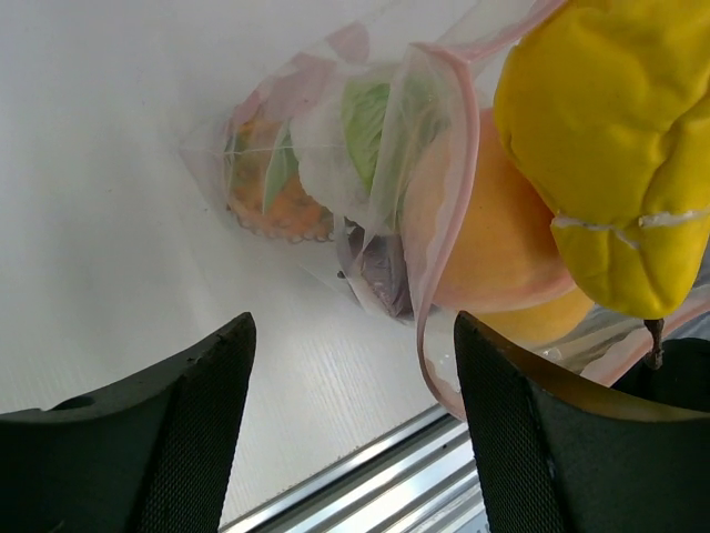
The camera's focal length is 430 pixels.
The surface at [447, 500] is farther from the camera than the surface at [229, 257] by 0.060 metres.
The surface at [353, 441] appears at a camera distance of 0.376 metres.
Of the pair the surface at [91, 348] and the surface at [386, 432], the one farther out is the surface at [386, 432].
The scene depth at the surface at [305, 379] is 0.364 metres.
From the lens, the surface at [251, 295] is about 0.353 metres away.
The direct distance between the surface at [353, 441] and the surface at [251, 295] works out to 0.154 metres.
